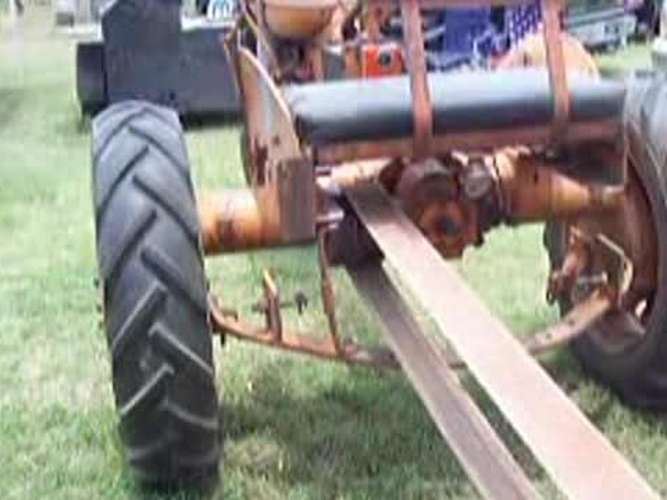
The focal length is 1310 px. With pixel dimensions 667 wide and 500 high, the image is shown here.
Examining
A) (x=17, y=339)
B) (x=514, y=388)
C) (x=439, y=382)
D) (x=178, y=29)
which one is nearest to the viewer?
(x=514, y=388)

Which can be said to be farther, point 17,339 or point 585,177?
point 17,339

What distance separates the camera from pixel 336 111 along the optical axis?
129 inches

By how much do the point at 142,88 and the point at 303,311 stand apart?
4.97m

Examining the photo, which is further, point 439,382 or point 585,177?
point 585,177

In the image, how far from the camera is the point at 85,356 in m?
4.79

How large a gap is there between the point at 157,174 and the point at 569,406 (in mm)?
1422

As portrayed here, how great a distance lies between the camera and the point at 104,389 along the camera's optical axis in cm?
444

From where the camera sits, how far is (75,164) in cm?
868

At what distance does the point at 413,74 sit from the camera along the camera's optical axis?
323cm

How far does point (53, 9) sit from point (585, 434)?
20.6 m

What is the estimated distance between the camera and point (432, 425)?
13.1ft

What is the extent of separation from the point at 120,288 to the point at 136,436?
0.39 m

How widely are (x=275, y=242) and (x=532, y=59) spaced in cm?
129

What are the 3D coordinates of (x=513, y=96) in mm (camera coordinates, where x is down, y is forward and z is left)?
(-393, 3344, -461)

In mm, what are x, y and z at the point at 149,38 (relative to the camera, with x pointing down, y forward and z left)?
(-1535, 9510, 1333)

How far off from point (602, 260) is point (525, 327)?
1020 mm

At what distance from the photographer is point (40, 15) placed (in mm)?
22971

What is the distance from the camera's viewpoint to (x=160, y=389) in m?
3.31

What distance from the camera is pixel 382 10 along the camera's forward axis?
14.7ft

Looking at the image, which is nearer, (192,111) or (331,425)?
(331,425)

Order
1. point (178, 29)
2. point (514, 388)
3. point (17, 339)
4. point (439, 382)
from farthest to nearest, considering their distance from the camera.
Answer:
point (178, 29) > point (17, 339) > point (439, 382) > point (514, 388)

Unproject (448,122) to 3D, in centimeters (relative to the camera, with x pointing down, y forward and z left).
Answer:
(-32, 332, -29)
